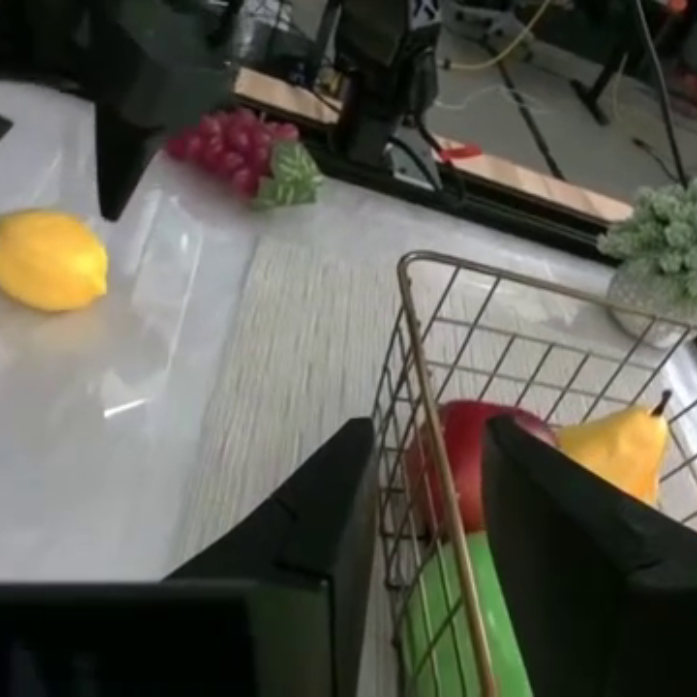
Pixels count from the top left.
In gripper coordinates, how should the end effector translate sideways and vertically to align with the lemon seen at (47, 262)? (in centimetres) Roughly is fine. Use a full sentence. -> To line the gripper up with the lemon seen at (47, 262) in its own frame, it should move 19 cm to the left and 2 cm down.
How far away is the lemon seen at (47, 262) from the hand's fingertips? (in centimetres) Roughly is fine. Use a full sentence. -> The gap between the jaw tips and the lemon seen at (47, 262) is about 30 cm.
